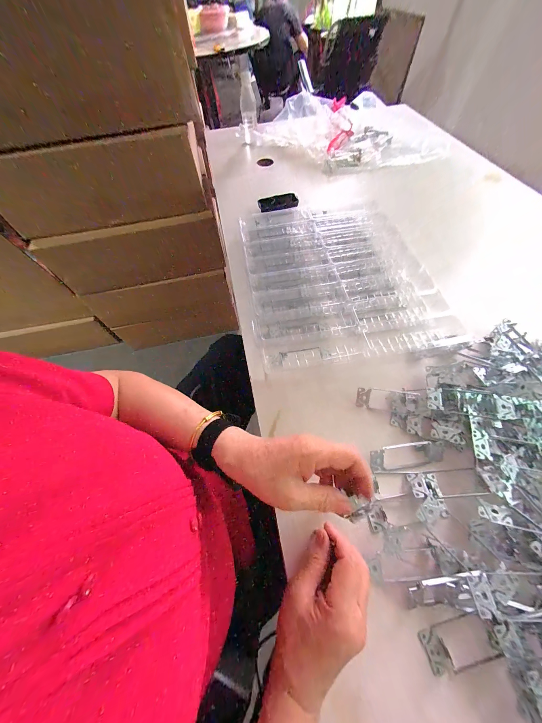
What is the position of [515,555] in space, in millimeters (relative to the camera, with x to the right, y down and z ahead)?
(282, 224, 269)

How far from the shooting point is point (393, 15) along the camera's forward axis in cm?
121.4

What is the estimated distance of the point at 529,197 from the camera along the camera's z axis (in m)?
0.69

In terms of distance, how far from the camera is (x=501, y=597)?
24.6 cm

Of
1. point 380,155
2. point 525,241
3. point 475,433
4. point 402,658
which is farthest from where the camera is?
point 380,155

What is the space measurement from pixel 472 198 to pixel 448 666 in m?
0.93

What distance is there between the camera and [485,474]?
304 mm

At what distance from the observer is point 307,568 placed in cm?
26.2

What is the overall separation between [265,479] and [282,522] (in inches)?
5.54

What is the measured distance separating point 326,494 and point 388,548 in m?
0.13

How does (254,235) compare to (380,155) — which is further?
(380,155)

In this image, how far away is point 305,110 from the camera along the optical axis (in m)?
0.84

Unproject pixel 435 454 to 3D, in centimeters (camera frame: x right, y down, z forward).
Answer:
(24.1, 13.6, 34.2)

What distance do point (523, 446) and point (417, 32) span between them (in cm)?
227.1

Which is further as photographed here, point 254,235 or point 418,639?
point 254,235

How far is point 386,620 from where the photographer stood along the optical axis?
0.864 feet

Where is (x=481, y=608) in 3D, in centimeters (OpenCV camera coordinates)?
(21.3, 25.0, 23.6)

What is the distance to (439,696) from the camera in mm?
236

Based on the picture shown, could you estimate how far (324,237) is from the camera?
1.756 feet

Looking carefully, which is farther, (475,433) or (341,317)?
(341,317)

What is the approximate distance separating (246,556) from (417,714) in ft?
0.71

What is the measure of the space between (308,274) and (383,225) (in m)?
0.22

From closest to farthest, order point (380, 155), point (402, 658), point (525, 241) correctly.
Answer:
point (402, 658) < point (525, 241) < point (380, 155)
